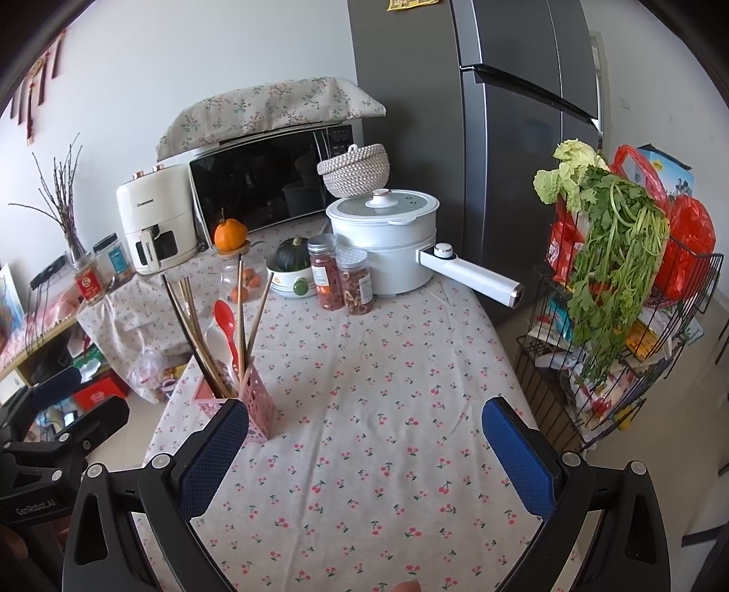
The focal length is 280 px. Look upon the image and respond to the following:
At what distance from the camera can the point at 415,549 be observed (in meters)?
0.21

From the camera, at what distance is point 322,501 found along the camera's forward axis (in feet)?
0.91

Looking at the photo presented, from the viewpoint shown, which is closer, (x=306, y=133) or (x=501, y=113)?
(x=501, y=113)

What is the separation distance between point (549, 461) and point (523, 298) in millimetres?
1009

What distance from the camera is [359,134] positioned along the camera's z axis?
90.5 centimetres

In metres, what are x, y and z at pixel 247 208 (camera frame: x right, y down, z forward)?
(-0.310, -0.291, 0.642)

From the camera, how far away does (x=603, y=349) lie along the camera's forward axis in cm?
26.7

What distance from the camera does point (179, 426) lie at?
1.189 feet

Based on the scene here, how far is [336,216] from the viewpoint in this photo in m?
0.51

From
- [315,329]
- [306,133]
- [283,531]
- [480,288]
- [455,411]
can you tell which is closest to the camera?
[283,531]

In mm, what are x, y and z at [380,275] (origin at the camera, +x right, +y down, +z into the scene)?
(26, -87, 538)

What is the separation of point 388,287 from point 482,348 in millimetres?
221

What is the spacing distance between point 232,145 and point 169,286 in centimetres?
45.8

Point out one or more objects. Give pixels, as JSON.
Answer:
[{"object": "black wire rack", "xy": [606, 387]}]

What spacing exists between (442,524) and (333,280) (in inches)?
17.41

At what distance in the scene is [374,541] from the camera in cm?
22.9

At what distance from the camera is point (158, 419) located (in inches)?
28.19

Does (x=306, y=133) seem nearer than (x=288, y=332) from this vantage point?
No
